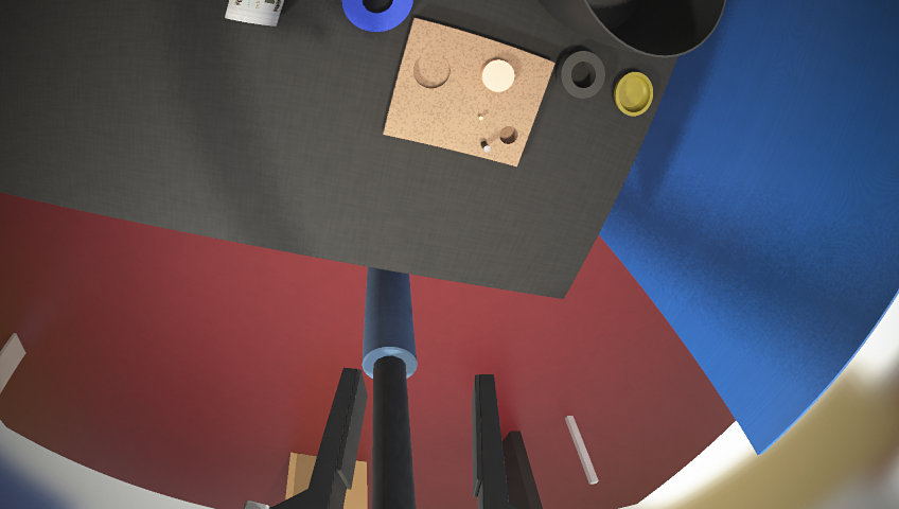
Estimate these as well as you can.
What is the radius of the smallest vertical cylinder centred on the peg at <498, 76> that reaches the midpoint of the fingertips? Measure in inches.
4.8

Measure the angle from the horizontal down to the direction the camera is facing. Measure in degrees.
56

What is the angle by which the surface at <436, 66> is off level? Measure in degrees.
0

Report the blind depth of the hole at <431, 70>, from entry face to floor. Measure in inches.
0.2

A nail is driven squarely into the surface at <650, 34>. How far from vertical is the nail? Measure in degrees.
84

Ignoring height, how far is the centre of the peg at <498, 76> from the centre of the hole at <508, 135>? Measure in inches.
2.8

